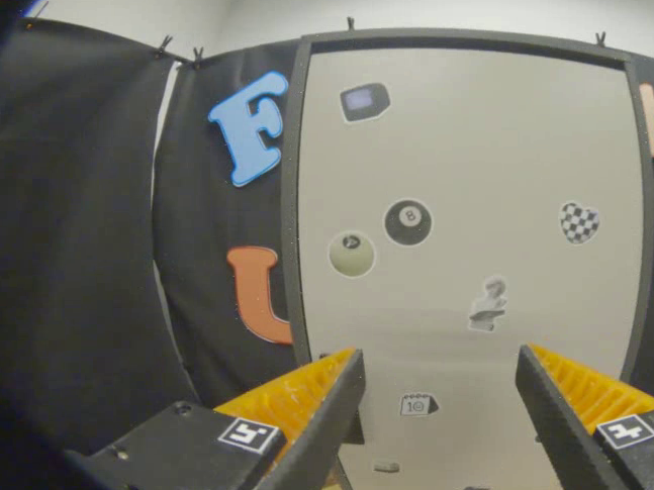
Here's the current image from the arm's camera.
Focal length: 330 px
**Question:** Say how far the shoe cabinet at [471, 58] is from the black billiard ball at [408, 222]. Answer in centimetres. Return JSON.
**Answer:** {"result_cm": 22.0}

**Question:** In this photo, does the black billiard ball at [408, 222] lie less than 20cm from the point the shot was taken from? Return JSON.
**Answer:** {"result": false}

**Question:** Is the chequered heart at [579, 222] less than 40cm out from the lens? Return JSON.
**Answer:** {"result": true}

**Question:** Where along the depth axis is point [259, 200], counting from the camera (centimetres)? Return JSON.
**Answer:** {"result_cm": 93.5}

